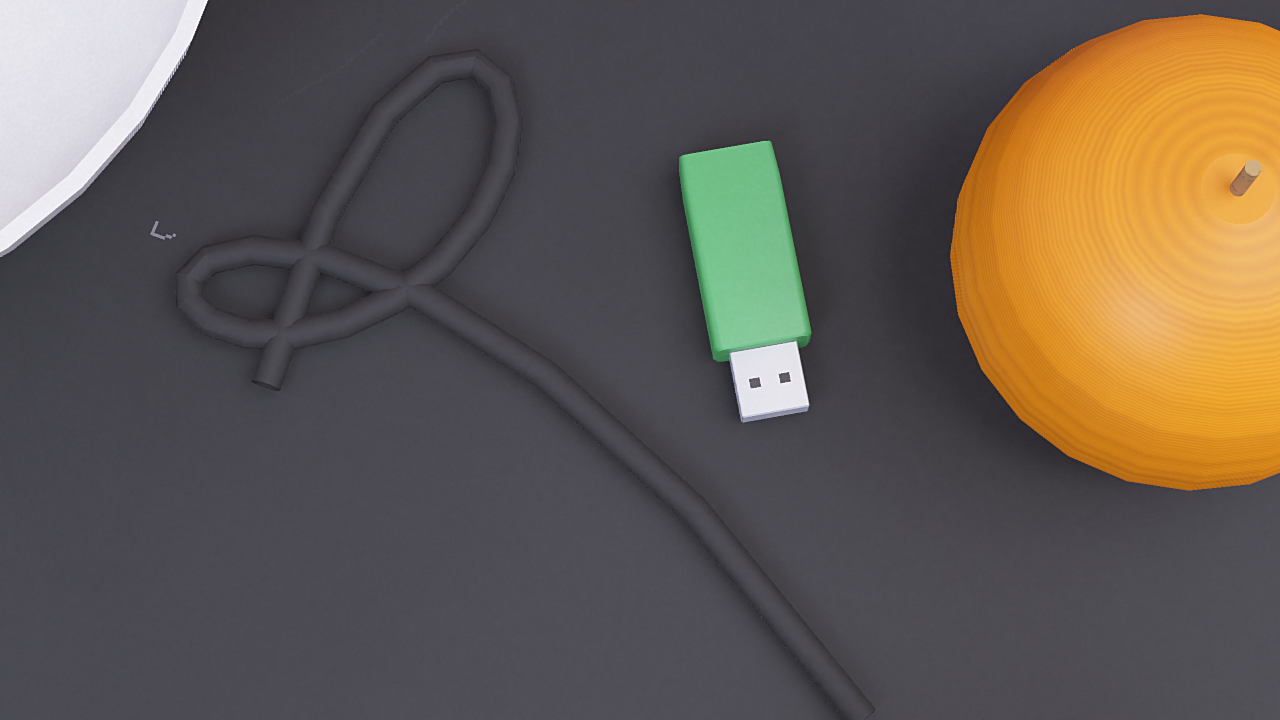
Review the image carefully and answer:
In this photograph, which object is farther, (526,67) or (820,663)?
(526,67)

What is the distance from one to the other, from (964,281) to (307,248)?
11.9cm

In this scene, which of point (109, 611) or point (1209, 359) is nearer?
point (1209, 359)

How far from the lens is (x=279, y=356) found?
43.7 centimetres

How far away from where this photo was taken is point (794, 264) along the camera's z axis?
436 millimetres

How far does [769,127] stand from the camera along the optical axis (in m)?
0.452

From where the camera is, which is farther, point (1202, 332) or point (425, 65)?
point (425, 65)

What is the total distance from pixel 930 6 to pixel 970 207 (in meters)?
0.069

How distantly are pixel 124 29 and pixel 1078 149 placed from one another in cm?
17.0

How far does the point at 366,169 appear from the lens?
44.7 cm

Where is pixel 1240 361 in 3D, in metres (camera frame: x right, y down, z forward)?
(0.091, 0.000, 0.375)

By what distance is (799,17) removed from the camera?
457mm

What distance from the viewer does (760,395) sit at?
43.3cm

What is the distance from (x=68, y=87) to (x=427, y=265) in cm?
7.1

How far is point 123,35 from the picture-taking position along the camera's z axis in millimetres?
438

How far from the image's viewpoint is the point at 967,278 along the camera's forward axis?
401 mm

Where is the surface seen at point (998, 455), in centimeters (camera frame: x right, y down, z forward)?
(6.3, 1.7, 43.7)
